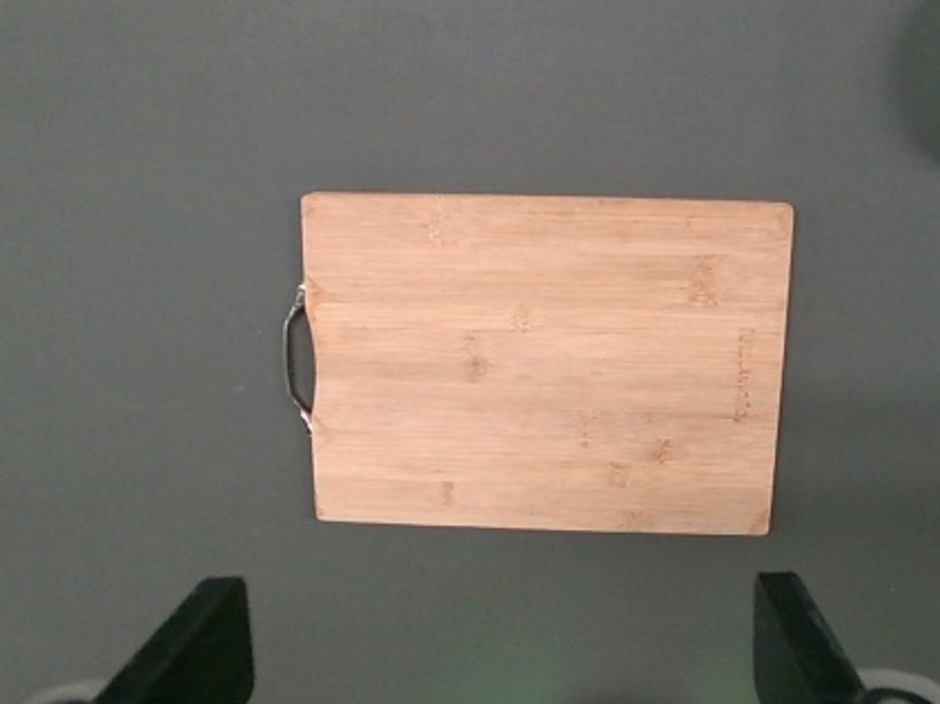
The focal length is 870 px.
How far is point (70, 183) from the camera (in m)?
0.598
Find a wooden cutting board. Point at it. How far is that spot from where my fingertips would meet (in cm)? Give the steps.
Where the fingertips would meet: at (505, 630), depth ≈ 16.4 cm
Wooden cutting board: at (540, 362), depth ≈ 60.3 cm
Ahead = object depth − fingertip depth = 60.3 − 16.4 = 43.9 cm
Right of the fingertips ≈ -0.3 cm
Down from the fingertips ≈ -2.2 cm
Distance = √(ahead² + right² + down²) = √(43.9² + (-0.3)² + (-2.2)²) = 44.0 cm
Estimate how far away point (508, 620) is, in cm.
65.8
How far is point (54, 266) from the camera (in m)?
0.610
